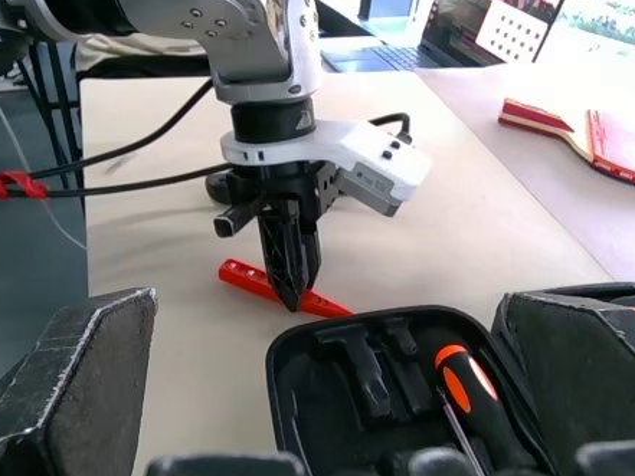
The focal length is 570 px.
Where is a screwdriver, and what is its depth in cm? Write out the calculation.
Location: (471, 394)
Endpoints: (457, 415), (496, 390)
Apparent span = √((496 − 457)² + (415 − 390)²) = 46 px
Real span ≈ 2.5 cm
Depth = focal length × real span / apparent span = 570 × 2.5 / 46 = 31.0 cm
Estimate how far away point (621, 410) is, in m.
0.069
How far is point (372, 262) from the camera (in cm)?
40.0
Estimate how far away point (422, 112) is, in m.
0.575
